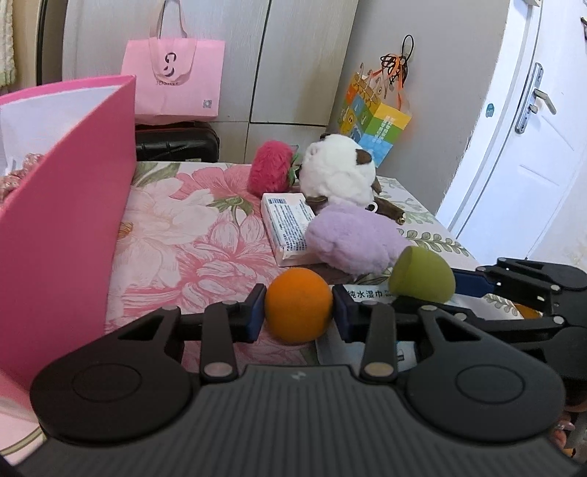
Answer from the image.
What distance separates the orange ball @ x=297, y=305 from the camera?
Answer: 13.2 cm
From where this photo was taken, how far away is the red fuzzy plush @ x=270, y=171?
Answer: 26.0 cm
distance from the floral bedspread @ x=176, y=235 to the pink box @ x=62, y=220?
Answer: 12.6 cm
